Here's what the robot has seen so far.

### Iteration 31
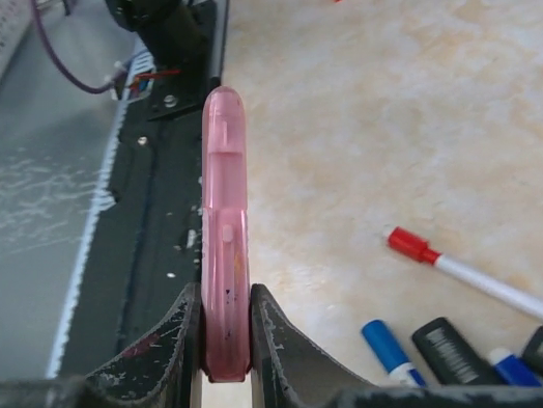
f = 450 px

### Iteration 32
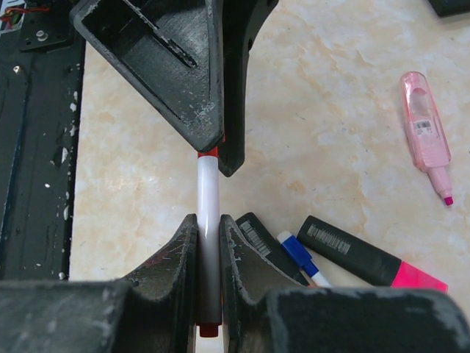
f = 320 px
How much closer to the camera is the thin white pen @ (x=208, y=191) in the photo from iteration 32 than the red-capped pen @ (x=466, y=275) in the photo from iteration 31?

13.1 centimeters

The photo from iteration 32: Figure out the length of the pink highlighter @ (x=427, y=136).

11.7 centimeters

